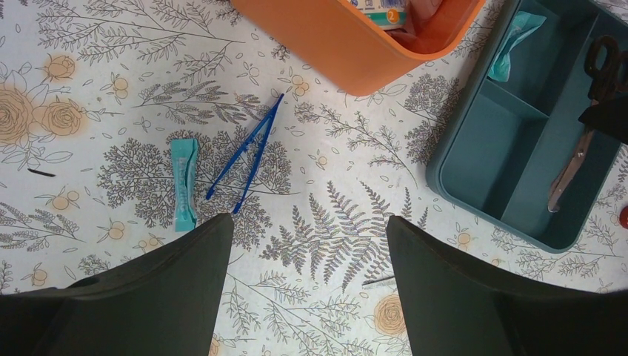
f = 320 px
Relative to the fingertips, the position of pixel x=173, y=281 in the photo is lower.
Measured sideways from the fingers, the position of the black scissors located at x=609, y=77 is 23.8 centimeters right.
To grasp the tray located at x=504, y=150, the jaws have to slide right.
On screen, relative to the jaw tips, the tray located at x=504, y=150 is higher.
